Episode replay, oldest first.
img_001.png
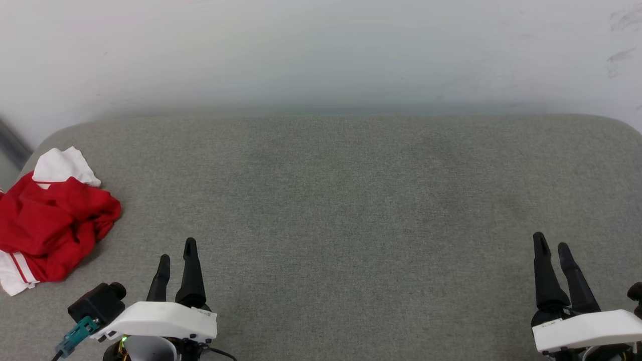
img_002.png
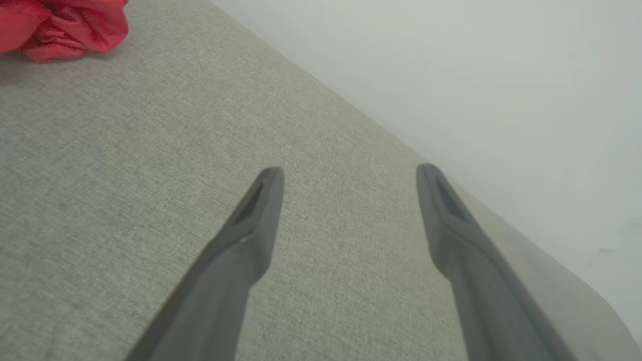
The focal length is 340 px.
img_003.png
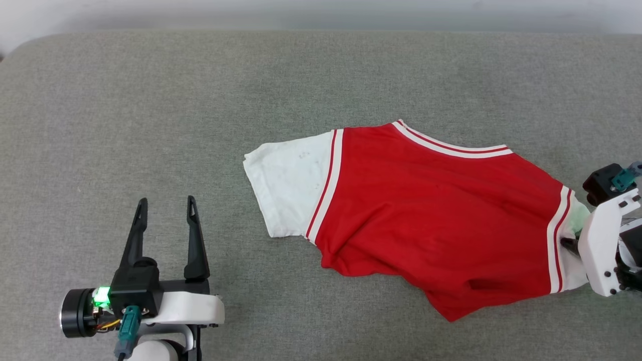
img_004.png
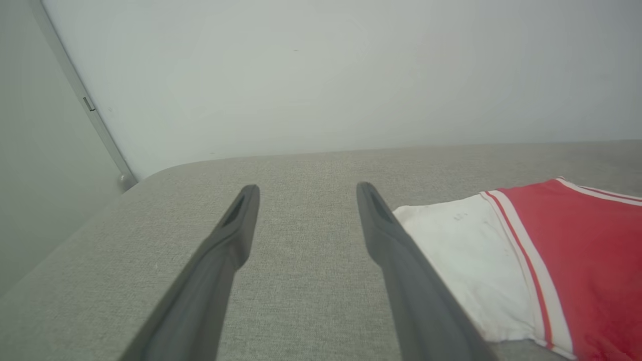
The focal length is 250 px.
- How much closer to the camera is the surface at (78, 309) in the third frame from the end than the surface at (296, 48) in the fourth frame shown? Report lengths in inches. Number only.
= 13.8
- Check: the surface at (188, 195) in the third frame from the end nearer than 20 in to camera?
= yep
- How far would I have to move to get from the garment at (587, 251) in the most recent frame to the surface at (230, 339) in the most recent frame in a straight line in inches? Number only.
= 11.1
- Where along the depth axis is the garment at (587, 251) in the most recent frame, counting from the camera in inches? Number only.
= 7.1
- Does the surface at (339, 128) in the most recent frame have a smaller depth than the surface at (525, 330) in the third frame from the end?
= nope
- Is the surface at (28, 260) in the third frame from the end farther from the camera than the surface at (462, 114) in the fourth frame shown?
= nope
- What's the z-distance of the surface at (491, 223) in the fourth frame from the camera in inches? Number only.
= 9.3
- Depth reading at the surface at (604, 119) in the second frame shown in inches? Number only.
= 22.1
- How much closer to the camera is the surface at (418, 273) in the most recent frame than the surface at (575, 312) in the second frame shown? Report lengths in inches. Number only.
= 15.0
